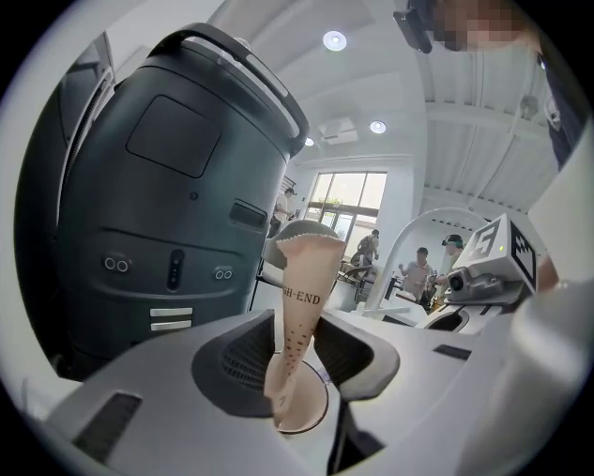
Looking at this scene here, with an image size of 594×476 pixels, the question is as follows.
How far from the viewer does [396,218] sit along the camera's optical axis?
151.76 inches

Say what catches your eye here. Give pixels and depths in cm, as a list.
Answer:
- paper-wrapped toothbrush [300, 303]: 8.0 cm

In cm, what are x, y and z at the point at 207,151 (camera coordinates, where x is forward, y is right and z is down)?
(22.6, -17.4, -17.1)

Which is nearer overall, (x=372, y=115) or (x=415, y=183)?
(x=415, y=183)

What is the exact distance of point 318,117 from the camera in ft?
13.91

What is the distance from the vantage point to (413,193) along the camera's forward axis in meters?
2.36

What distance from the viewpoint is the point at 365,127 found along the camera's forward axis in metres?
3.75

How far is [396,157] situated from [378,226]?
2.54m

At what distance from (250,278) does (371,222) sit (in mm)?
5130

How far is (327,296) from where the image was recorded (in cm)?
8.2

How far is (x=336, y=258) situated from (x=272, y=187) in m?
0.36

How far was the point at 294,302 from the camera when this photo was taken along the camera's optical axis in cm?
8.1

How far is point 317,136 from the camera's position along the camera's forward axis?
5.14 meters

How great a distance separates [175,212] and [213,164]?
119 millimetres

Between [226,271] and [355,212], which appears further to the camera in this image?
[355,212]

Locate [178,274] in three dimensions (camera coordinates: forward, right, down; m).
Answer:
(0.237, -0.244, 0.075)

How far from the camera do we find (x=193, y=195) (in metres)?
0.23

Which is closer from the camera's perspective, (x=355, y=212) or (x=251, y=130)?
(x=251, y=130)
